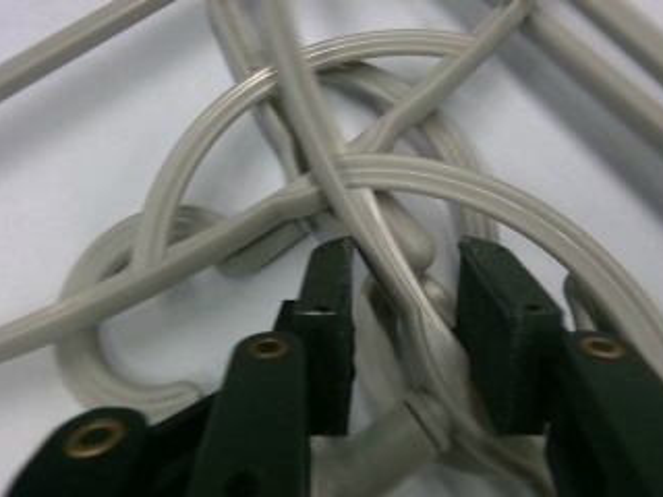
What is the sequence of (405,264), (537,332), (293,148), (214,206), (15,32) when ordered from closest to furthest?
(537,332), (405,264), (293,148), (214,206), (15,32)

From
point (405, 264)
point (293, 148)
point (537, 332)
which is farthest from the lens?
point (293, 148)

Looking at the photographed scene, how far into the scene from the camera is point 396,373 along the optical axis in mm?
91

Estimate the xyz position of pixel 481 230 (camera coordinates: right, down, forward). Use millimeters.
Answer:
(37, -4, 109)

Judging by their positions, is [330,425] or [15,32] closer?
[330,425]

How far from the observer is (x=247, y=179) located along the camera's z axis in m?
0.148

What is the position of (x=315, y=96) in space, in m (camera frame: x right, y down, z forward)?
(-0.004, -0.038, 0.114)

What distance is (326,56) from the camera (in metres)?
0.131

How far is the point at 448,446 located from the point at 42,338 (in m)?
0.104

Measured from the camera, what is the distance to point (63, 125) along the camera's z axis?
165 millimetres

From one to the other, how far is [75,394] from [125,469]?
0.090 m

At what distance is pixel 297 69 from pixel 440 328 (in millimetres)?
78

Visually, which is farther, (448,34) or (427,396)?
(448,34)

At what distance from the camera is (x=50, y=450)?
0.056 m

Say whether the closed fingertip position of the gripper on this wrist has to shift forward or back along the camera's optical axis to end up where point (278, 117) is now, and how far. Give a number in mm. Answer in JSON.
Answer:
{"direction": "forward", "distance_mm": 21}

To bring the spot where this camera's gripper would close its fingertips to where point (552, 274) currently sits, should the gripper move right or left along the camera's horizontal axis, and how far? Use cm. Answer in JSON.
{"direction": "right", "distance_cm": 3.8}

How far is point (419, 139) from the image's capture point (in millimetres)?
145

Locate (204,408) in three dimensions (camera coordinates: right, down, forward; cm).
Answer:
(-1.8, 2.3, 6.7)

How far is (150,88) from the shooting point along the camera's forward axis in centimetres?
16.6

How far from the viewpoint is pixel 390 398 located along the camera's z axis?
0.090 meters

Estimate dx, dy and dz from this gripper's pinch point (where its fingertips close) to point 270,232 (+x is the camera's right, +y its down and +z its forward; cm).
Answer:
(-3.5, -1.1, 1.9)

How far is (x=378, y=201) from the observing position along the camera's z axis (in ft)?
0.320

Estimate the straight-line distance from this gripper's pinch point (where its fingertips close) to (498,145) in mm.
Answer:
61

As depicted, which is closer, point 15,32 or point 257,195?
point 257,195

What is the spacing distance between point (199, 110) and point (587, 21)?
5.56 inches

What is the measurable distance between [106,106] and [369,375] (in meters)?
0.137

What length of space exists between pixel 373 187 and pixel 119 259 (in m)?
0.086
